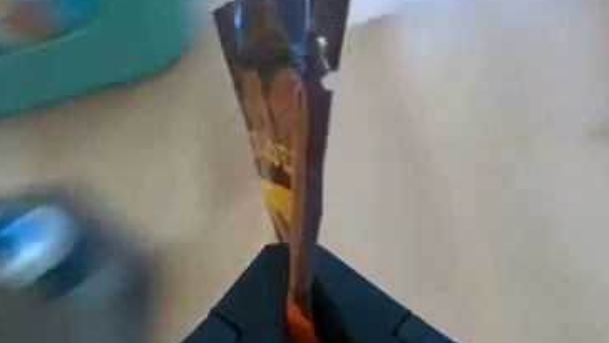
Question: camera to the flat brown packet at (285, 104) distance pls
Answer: About 3.4 in

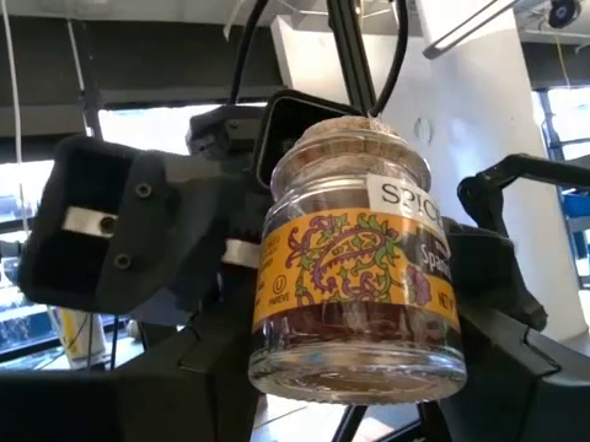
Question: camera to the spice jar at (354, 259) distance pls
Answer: About 2.9 in

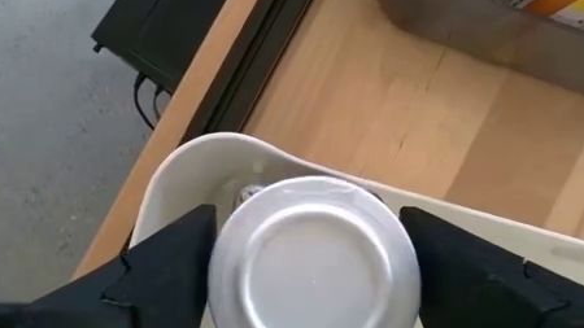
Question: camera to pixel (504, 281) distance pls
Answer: About 2.7 in

